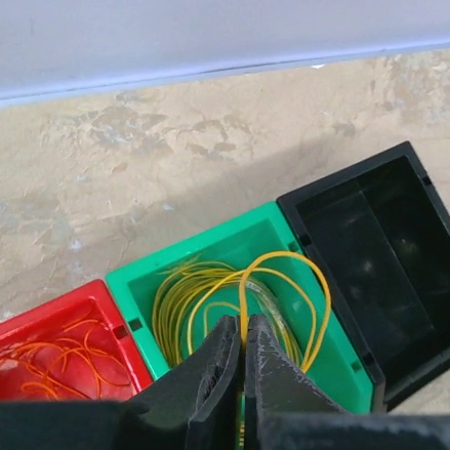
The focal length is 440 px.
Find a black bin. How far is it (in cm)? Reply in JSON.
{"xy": [414, 301], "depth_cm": 39.6}
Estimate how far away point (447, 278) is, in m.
0.353
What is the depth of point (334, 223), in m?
0.393
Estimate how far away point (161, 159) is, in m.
0.368
